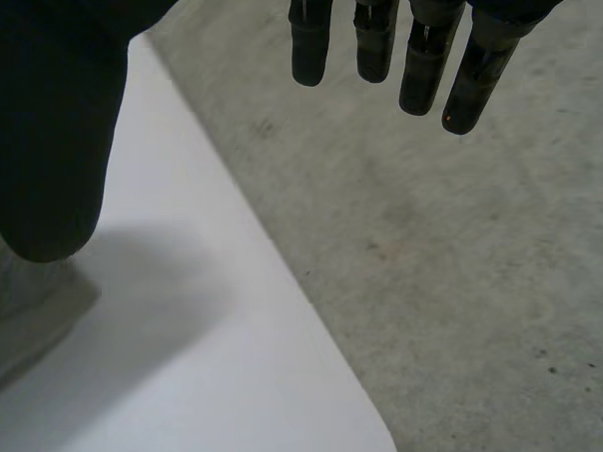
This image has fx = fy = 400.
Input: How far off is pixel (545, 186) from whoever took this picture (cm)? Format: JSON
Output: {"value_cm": 46.3}
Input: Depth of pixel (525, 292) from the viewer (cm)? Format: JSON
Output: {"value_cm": 48.7}
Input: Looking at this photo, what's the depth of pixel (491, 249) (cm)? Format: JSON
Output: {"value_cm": 49.1}
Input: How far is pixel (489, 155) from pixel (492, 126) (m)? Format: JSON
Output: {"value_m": 0.034}
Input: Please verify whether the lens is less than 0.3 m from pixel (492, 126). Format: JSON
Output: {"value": false}
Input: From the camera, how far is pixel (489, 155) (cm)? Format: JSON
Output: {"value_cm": 47.6}
